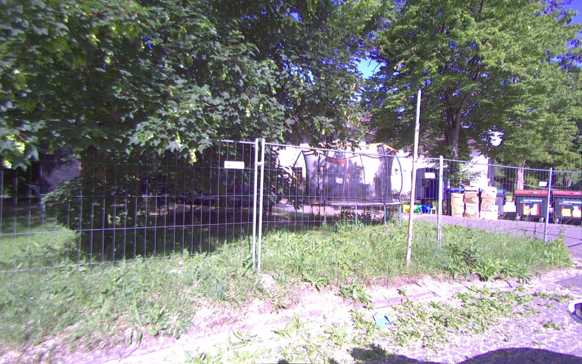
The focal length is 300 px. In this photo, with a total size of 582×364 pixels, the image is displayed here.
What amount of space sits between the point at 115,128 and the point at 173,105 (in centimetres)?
61

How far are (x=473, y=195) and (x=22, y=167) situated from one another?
16708 mm

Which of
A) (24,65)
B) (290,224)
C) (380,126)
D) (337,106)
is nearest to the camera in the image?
(24,65)

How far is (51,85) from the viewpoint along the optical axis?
264 cm

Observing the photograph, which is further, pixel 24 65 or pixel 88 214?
pixel 88 214

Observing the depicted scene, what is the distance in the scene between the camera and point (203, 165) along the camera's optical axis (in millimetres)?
6597

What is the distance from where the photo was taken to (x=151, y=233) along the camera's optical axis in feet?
20.4

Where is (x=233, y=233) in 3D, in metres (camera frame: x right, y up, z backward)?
(-1.48, -1.18, -7.43)

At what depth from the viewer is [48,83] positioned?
2.63 metres

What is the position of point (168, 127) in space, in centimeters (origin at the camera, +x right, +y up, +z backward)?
(-124, 54, -295)

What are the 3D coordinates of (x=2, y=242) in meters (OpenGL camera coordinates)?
(-5.64, -1.09, -5.78)

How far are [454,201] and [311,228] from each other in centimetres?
1053

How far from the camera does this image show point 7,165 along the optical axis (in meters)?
2.50

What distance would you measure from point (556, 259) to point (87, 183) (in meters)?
8.74

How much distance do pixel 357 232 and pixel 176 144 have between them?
5877 mm

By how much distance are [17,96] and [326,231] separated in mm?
6555

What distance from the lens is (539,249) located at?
20.4 ft

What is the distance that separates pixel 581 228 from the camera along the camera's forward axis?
10411 mm

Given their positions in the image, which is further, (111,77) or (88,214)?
(88,214)

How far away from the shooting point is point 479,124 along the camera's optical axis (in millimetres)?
17588

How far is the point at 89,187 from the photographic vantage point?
16.1ft

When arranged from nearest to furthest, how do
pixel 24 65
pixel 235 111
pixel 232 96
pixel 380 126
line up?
1. pixel 24 65
2. pixel 232 96
3. pixel 235 111
4. pixel 380 126

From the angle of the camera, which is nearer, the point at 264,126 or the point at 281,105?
the point at 264,126
